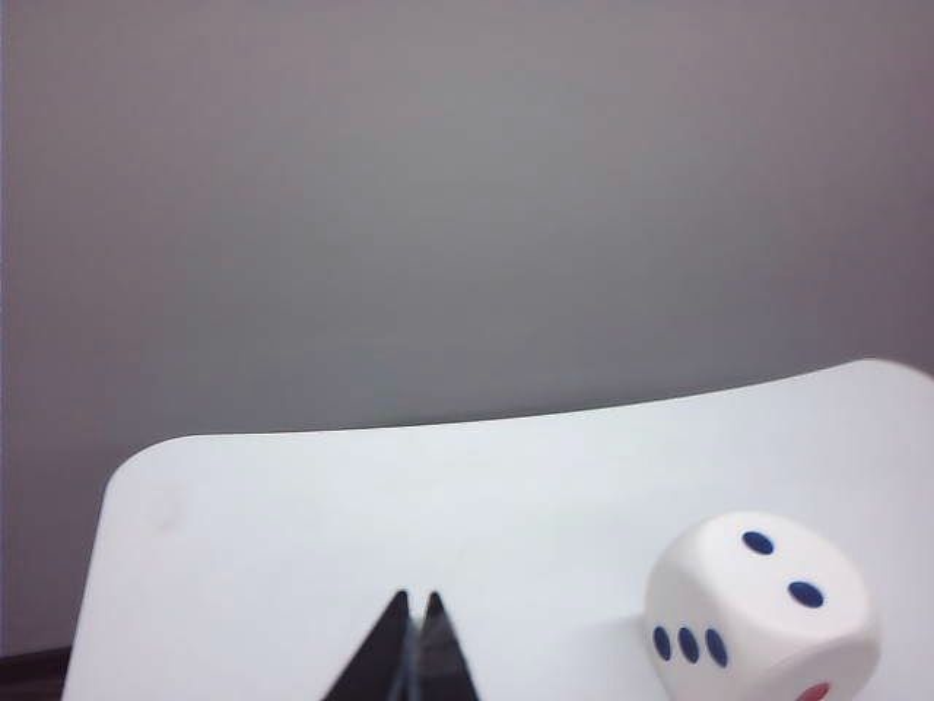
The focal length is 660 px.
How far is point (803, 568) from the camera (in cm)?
30.8
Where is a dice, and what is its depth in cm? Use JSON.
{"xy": [759, 611], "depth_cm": 28.6}
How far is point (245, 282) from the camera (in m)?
0.773
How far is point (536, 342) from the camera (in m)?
0.934
